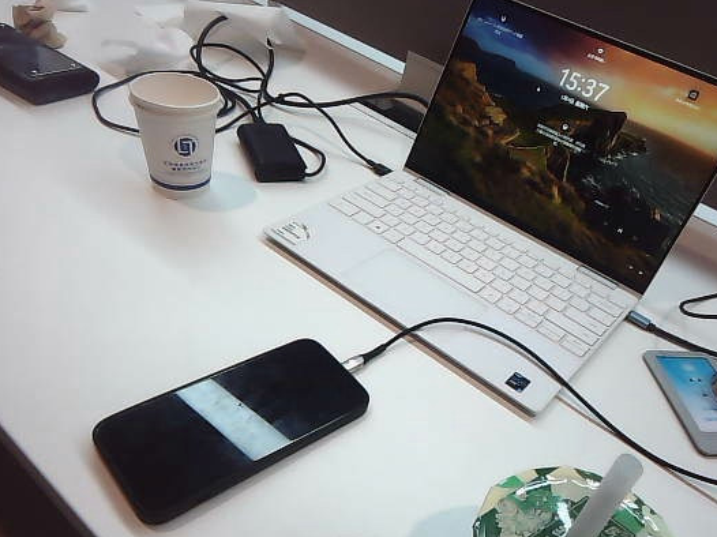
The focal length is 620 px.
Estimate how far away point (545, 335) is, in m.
0.525
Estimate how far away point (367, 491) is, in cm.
38.9
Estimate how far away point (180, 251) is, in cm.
53.0
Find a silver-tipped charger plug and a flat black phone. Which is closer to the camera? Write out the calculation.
Silver-tipped charger plug: at (355, 359), depth ~ 46.5 cm
Flat black phone: at (232, 425), depth ~ 39.5 cm
Comparison: 39.5 < 46.5
Closer to the camera: flat black phone
